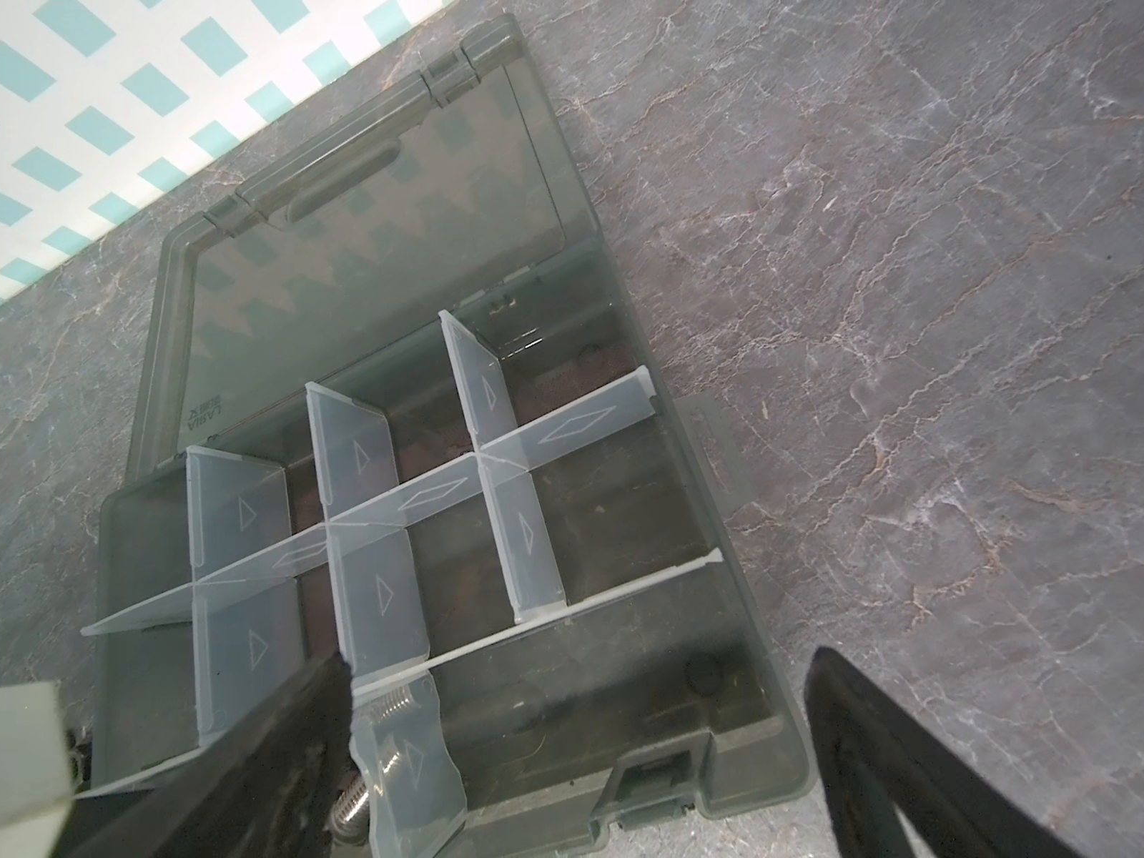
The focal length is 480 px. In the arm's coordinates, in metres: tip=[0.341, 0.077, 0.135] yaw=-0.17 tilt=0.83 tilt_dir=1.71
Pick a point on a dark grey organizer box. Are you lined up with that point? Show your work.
Dark grey organizer box: at (644, 653)
Spot straight below the gripper: (665, 628)
Error right in the picture ~ -0.009 m
Error up in the picture ~ -0.010 m
Picture right, in the arm's axes = (cos(yaw), sin(yaw)) = (cos(-0.17), sin(-0.17)) = (0.986, -0.169)
Picture up, in the arm's axes = (-sin(yaw), cos(yaw)) = (0.169, 0.986)
Move = error right * picture right + error up * picture up = -0.009 * (0.986, -0.169) + (-0.010) * (0.169, 0.986) = (-0.011, -0.008) m
Target = tip + move = (0.341, 0.077) + (-0.011, -0.008) = (0.330, 0.069) m
Length of the move = sqrt((-0.011)**2 + (-0.008)**2) = 0.014 m
Lined up (within 0.02 m)? 0.014 < 0.02, so yes
